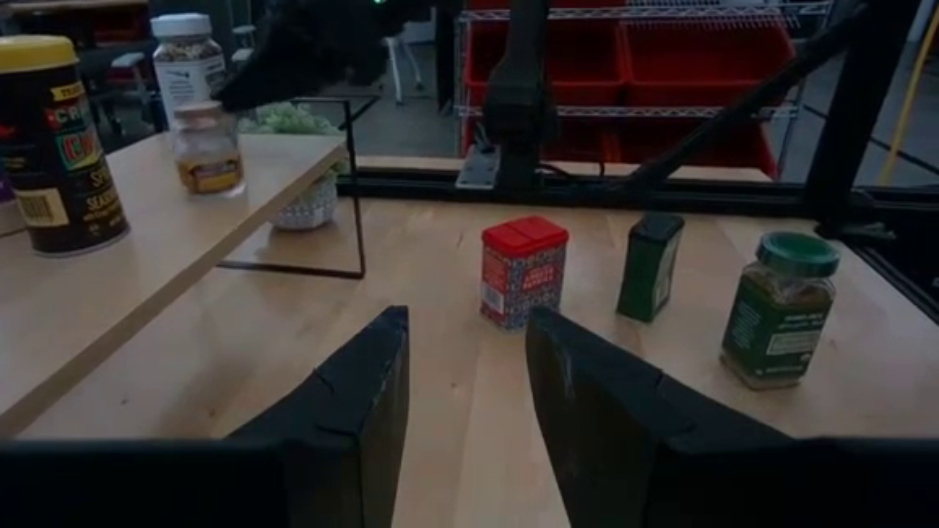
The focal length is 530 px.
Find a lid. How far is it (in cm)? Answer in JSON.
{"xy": [17, 54], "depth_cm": 24.2}
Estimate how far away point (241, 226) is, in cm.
31.4
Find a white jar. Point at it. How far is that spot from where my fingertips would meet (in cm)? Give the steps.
Where the fingertips would meet: at (471, 332), depth ≈ 11.0 cm
White jar: at (189, 56), depth ≈ 41.1 cm
Forward = object depth - fingertip depth = 41.1 - 11.0 = 30.1 cm
Right of the fingertips ≈ -19.4 cm
Down from the fingertips ≈ -16.4 cm
Total distance = sqrt(forward^2 + right^2 + down^2) = sqrt(30.1^2 + (-19.4)^2 + (-16.4)^2) = 39.4 cm
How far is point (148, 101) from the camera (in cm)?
297.3
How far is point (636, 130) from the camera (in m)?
1.937
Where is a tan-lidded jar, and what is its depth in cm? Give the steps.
Position in the image: (208, 155)
Edge pixels: (197, 104), (215, 193)
Size in pixels = sqrt((215 - 197)^2 + (193 - 104)^2) = 91 px
Real size ≈ 5.8 cm
Distance = focal length * real size / size in pixels = 530 * 5.8 / 91 = 33.8 cm
